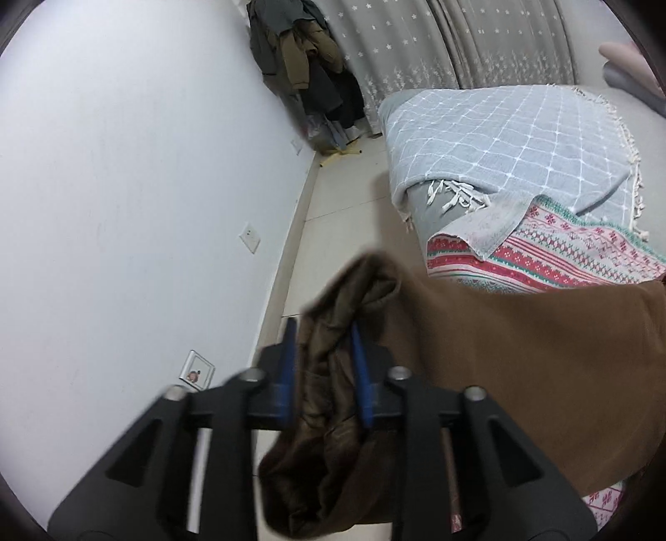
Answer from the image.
Question: What depth does the camera see the point at <509, 99> at? Reply in plain English.
Answer: About 0.582 meters from the camera.

Question: How much distance separates the camera from the pale floor tiles near <334, 199>? Reply in plain English.
Answer: I'd estimate 1.461 meters.

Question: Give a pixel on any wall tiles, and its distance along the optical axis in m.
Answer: I can't see the wall tiles here.

